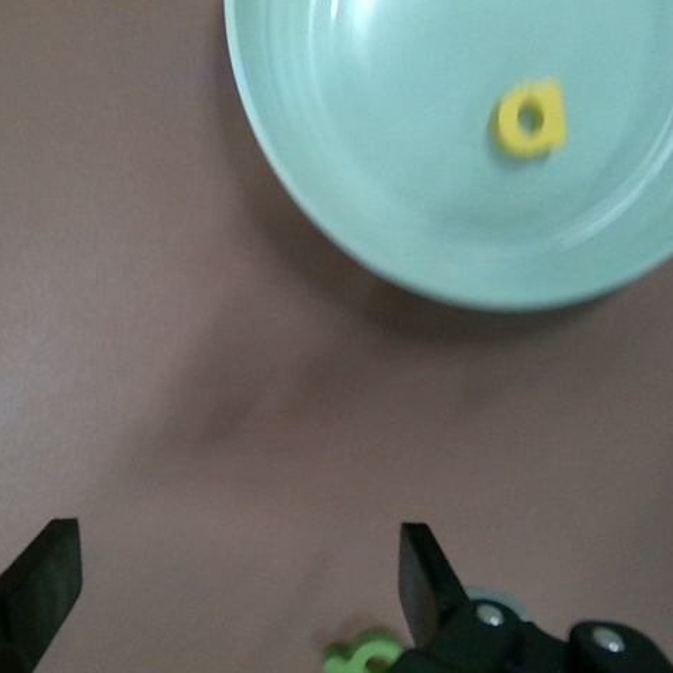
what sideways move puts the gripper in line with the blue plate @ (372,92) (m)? Measured sideways from the fingers, the position of the blue plate @ (372,92) is 0.045 meters right.
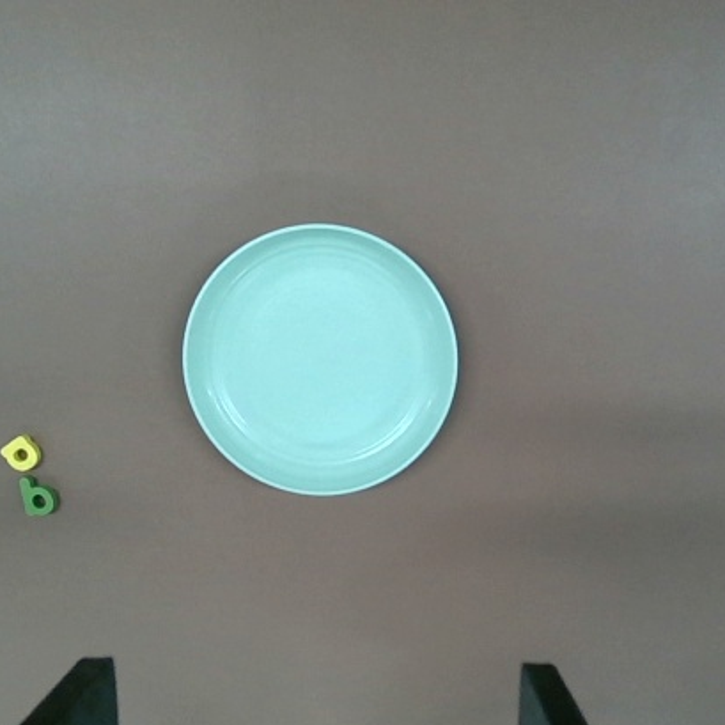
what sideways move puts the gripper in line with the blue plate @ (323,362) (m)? Measured sideways from the fingers, the position of the blue plate @ (323,362) is 0.020 meters left.
